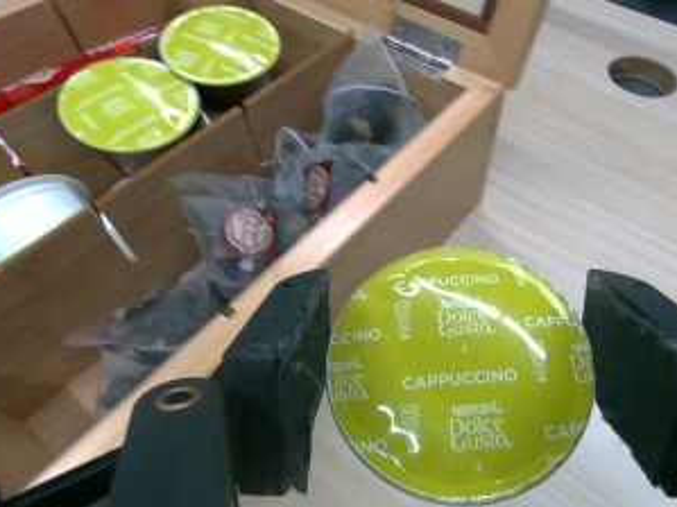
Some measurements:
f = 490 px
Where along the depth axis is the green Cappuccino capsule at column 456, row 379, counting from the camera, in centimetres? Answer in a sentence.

The camera is separated from the green Cappuccino capsule at column 456, row 379 by 8.6 cm.

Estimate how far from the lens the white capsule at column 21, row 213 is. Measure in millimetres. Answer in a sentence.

Along the camera's viewing axis, the white capsule at column 21, row 213 is 191 mm out.

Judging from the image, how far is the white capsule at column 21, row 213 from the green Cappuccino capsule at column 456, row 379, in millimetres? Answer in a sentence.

The real-world distance between the white capsule at column 21, row 213 and the green Cappuccino capsule at column 456, row 379 is approximately 197 mm.

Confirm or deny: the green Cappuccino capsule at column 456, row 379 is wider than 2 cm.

Yes.

